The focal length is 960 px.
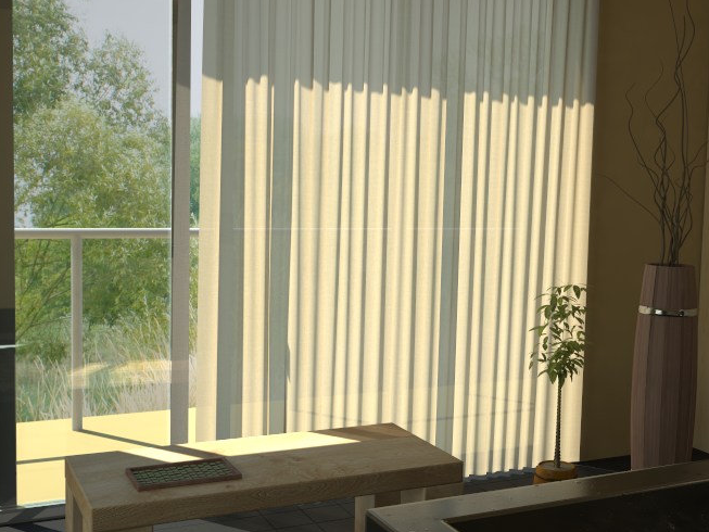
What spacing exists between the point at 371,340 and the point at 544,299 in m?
0.83

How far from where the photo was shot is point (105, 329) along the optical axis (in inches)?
143

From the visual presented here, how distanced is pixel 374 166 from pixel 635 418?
4.59 ft

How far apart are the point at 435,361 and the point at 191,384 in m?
0.98

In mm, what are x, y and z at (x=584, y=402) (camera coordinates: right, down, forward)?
(1052, 623, 4347)

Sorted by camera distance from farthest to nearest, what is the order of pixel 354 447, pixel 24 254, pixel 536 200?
1. pixel 536 200
2. pixel 24 254
3. pixel 354 447

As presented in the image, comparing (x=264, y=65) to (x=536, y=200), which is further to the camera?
(x=536, y=200)

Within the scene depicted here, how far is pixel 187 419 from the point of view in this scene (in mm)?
3781

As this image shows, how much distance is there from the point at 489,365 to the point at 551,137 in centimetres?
101

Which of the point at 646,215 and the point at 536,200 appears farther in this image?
the point at 646,215

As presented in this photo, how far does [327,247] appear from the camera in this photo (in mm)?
3740

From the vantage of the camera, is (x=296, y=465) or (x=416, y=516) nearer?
(x=416, y=516)

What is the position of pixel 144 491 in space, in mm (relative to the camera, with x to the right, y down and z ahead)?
(-574, 620, 2695)

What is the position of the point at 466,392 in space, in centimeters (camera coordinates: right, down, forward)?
(47, 53, 404)

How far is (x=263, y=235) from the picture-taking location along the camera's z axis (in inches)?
143

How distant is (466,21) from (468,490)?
6.29ft

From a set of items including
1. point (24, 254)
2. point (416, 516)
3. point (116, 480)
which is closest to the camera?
point (416, 516)

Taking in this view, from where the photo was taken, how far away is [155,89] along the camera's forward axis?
11.9ft

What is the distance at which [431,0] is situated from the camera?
3798 mm

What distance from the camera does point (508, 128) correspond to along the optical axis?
4.00 metres

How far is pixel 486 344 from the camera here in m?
4.05

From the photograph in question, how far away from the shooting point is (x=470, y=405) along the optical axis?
404 centimetres

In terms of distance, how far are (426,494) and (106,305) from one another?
56.3 inches
